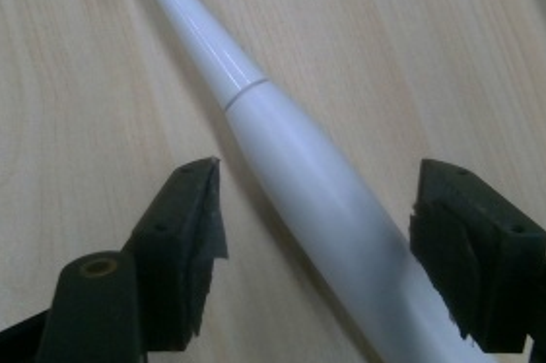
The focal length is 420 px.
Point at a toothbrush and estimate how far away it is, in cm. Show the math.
Position in the image: (329, 208)
Edges: (264, 190), (330, 141)
Size in the image = sqrt((330 - 264)^2 + (190 - 141)^2) = 82 px
Physical size ≈ 2.3 cm
Distance from the camera = focal length * physical size / size in the image = 420 * 2.3 / 82 = 11.8 cm
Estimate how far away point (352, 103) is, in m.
0.14
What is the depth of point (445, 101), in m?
0.14
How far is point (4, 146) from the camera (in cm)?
12.1
